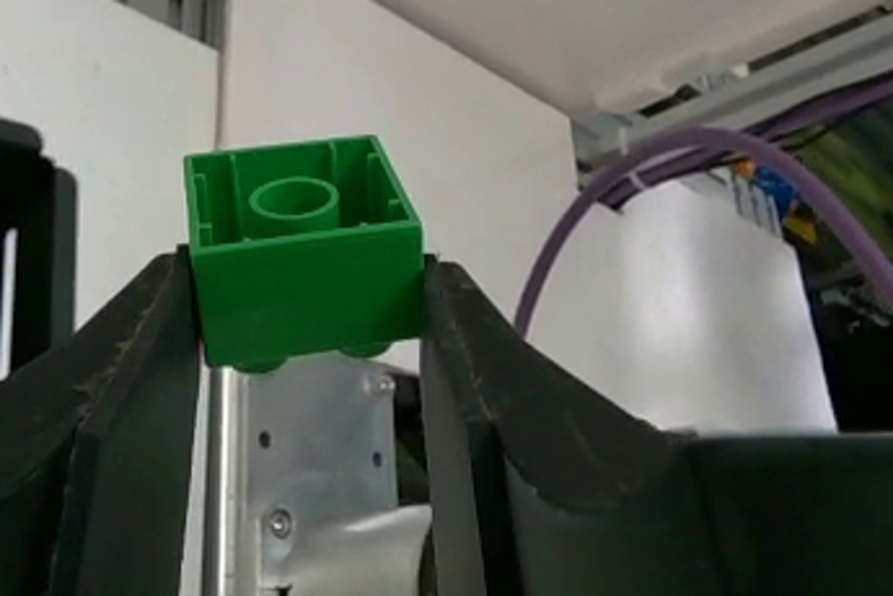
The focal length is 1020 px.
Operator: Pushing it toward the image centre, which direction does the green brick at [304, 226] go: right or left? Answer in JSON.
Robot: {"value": "right"}
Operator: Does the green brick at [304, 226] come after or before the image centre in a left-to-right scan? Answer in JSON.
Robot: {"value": "before"}
